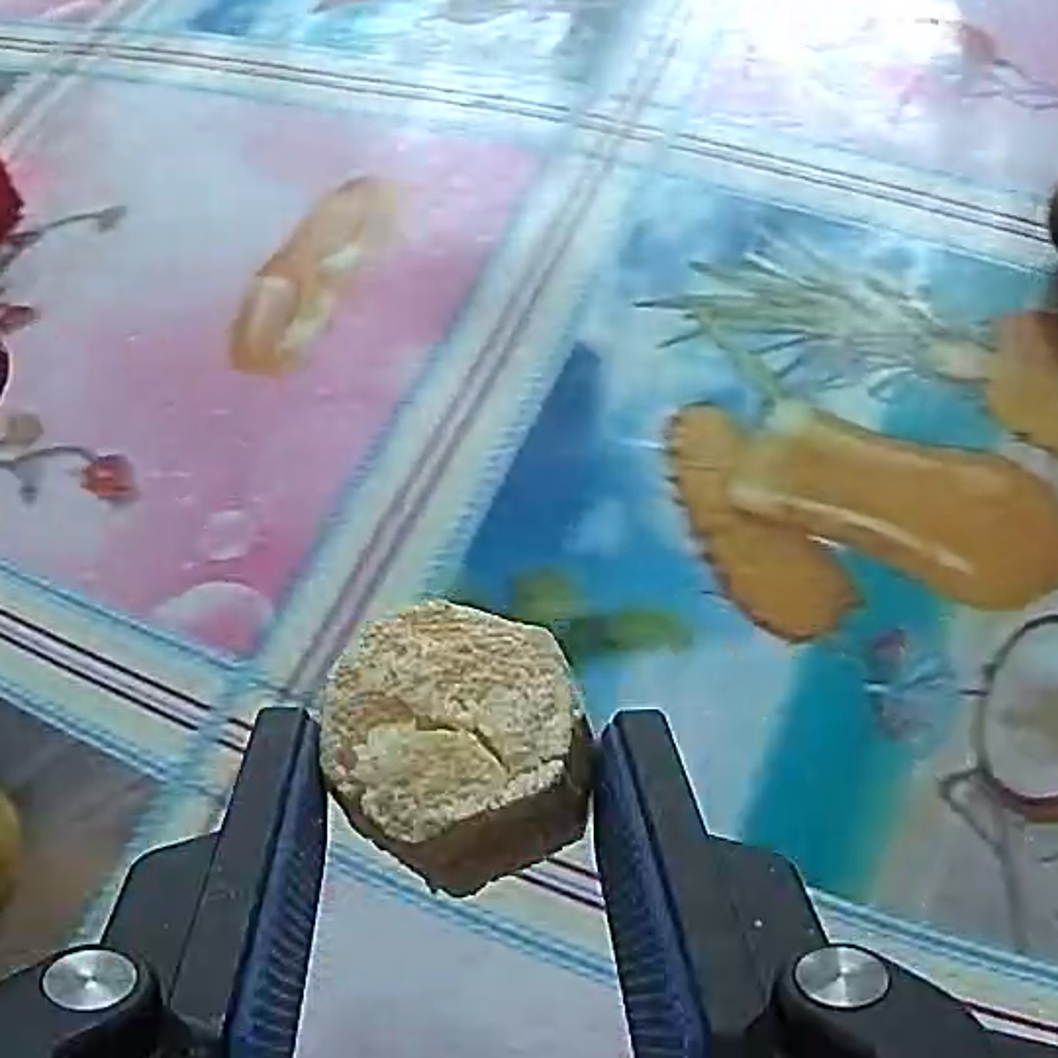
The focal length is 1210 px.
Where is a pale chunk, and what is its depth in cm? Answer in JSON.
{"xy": [455, 747], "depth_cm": 11.6}
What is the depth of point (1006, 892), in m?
0.15
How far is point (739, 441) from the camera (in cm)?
19.6
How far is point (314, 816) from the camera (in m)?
0.11
